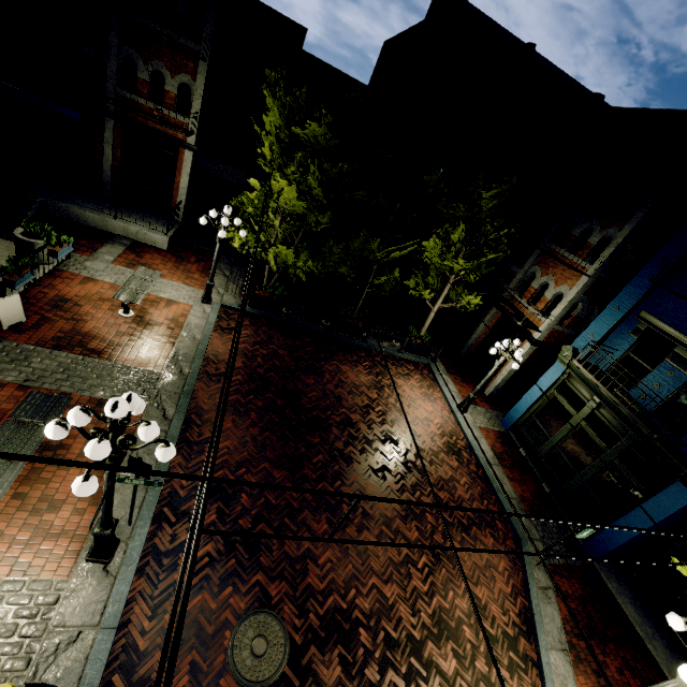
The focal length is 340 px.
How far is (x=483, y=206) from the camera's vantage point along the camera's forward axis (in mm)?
11930

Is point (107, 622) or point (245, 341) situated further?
point (245, 341)

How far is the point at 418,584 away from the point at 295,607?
2922 mm

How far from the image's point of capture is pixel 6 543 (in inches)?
215

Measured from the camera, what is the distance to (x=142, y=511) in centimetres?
655

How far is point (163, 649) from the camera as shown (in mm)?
1650

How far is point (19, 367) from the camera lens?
786cm

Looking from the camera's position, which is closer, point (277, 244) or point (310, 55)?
point (277, 244)

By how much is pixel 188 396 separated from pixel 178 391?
302 mm

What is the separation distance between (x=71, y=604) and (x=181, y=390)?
15.9 ft

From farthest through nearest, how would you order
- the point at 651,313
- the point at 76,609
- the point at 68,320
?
the point at 651,313 → the point at 68,320 → the point at 76,609

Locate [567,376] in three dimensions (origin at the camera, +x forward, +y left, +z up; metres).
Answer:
(12.59, -8.21, -1.20)

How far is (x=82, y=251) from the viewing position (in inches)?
485

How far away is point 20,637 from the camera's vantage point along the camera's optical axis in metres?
4.75

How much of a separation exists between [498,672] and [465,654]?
6.61 meters

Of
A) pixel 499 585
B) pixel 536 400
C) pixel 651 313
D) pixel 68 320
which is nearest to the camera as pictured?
pixel 499 585

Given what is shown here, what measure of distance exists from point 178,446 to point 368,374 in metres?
7.58

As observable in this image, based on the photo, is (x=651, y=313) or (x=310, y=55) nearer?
(x=651, y=313)

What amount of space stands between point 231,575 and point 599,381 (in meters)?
11.0

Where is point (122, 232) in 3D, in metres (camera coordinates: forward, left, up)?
(14.23, 9.14, 4.60)

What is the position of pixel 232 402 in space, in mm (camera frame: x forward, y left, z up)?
(9773, 3161, -1665)

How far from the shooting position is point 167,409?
8.56m

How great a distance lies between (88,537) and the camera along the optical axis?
233 inches
